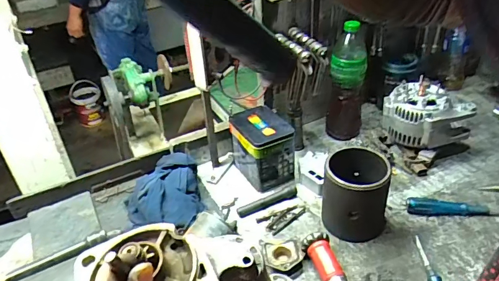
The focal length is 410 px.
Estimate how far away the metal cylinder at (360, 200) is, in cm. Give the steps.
Opposite edges: (356, 147), (356, 242)
Real size ~ 17.0 cm
Size in pixels = 242 - 147 = 95 px
Distance from the camera = focal length * real size / size in pixels = 410 * 17.0 / 95 = 73.4 cm
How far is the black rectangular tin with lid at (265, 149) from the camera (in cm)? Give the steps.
Opposite edges: (261, 105), (261, 192)
Real size ~ 18.4 cm
Size in pixels = 192 - 105 = 87 px
Distance from the camera = focal length * real size / size in pixels = 410 * 18.4 / 87 = 86.7 cm
